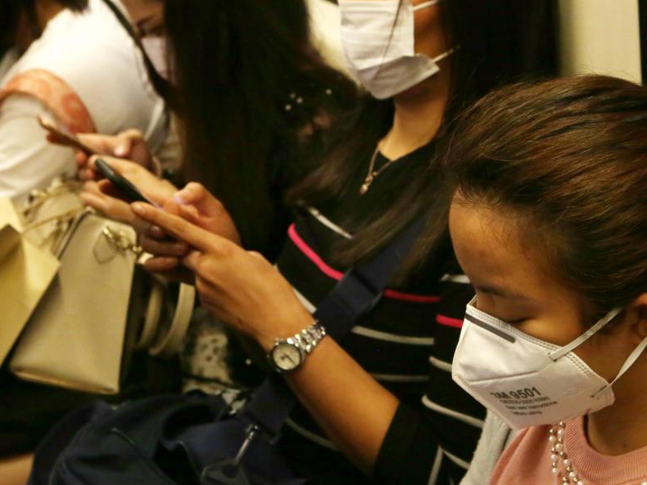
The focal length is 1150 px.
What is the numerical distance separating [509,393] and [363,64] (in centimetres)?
74

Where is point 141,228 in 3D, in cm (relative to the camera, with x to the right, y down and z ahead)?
(-32, -2, 201)

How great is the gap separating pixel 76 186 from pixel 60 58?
42 centimetres

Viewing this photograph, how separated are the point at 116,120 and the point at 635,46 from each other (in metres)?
1.16

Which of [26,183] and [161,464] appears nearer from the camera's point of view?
[161,464]

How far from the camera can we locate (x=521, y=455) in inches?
56.4

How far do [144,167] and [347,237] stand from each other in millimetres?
654

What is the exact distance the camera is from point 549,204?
47.6 inches

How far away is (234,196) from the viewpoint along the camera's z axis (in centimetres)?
222

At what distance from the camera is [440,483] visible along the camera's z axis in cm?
168

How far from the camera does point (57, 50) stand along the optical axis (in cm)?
248

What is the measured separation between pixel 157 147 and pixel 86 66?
0.27 metres

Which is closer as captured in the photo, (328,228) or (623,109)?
(623,109)

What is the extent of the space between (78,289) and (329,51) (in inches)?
41.0

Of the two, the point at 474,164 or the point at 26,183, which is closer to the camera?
the point at 474,164

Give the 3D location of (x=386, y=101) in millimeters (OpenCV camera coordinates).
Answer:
(112, -249, 2043)

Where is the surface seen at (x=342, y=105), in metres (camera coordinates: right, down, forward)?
(0.04, -0.27, 2.29)

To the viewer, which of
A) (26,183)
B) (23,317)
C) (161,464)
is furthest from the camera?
(26,183)

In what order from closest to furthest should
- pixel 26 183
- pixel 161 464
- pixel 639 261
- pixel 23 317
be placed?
1. pixel 639 261
2. pixel 161 464
3. pixel 23 317
4. pixel 26 183

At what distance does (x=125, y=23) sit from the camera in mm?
2566

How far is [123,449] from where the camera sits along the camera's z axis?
5.61ft

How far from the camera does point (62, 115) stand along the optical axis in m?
2.39

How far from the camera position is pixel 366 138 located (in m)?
2.03
